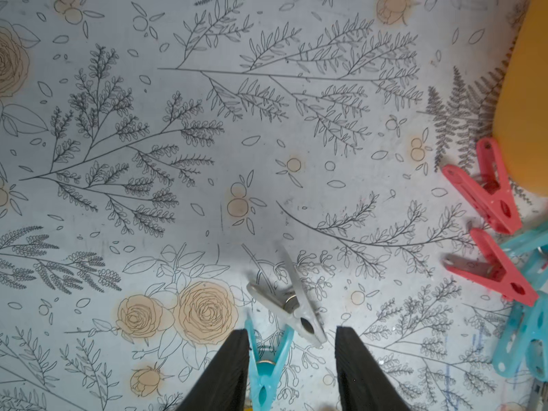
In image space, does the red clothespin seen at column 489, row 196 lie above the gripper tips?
Yes.
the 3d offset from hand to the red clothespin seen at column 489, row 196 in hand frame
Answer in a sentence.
It needs 0.119 m right, 0.031 m up and 0.062 m forward.
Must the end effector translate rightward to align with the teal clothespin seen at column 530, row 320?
Yes
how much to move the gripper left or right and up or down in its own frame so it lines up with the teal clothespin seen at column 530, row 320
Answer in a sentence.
To center the teal clothespin seen at column 530, row 320 on the tool axis, the gripper moves 0.149 m right and 0.035 m down.
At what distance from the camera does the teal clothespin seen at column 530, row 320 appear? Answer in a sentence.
I'd estimate 0.141 m.
